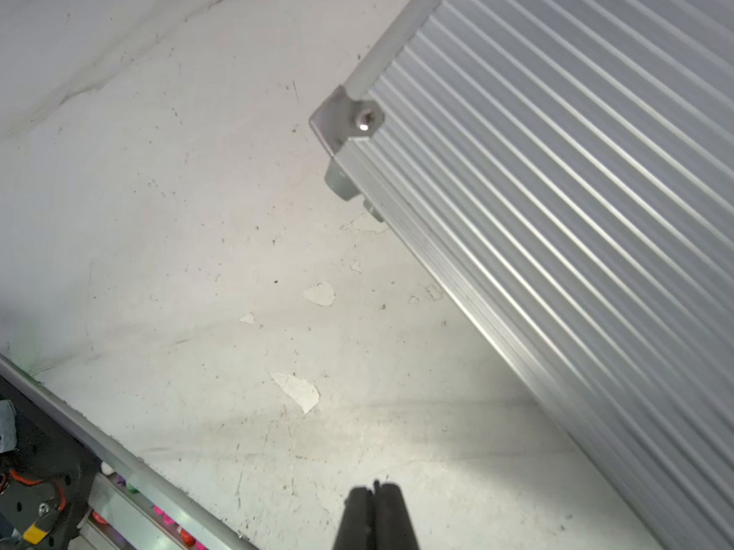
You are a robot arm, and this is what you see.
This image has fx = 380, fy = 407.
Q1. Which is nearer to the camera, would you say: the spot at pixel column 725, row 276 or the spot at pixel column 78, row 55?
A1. the spot at pixel column 725, row 276

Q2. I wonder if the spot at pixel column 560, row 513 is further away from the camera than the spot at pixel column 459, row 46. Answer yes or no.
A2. yes

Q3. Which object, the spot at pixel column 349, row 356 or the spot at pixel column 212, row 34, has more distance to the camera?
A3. the spot at pixel column 212, row 34

